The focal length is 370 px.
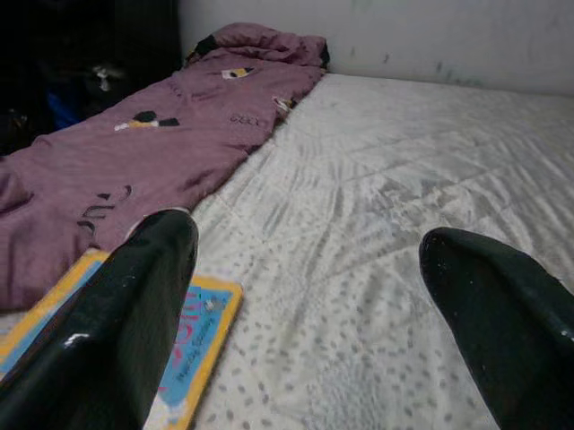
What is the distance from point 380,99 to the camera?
3.504 ft

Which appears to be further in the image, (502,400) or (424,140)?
(424,140)

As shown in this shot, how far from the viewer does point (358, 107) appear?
99.3cm

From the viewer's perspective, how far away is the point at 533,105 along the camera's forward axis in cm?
109.5

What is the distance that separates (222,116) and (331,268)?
53.4 cm

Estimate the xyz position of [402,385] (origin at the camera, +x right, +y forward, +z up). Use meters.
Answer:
(0.098, 0.319, -0.150)

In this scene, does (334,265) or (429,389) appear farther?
(334,265)

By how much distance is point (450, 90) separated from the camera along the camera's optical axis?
1.199m

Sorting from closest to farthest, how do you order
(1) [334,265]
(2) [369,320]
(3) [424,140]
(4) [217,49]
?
(2) [369,320] < (1) [334,265] < (3) [424,140] < (4) [217,49]

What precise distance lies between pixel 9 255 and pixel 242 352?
26.2 cm

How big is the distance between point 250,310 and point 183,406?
0.385 ft

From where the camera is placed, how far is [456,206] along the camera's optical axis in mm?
577

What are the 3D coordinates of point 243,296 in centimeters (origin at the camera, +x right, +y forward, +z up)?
(-5.2, 40.4, -9.0)

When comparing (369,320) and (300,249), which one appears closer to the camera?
(369,320)

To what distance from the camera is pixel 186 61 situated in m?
1.342

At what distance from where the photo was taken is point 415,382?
32.0 centimetres

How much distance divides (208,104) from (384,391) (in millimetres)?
775

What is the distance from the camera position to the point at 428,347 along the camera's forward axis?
0.352 meters

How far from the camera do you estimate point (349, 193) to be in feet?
1.970

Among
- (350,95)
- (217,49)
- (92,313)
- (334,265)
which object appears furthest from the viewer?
(217,49)

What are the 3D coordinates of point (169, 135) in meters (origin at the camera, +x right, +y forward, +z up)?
(-0.246, 0.740, 0.161)

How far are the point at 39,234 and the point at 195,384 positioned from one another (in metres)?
0.248

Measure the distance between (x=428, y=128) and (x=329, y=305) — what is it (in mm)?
641
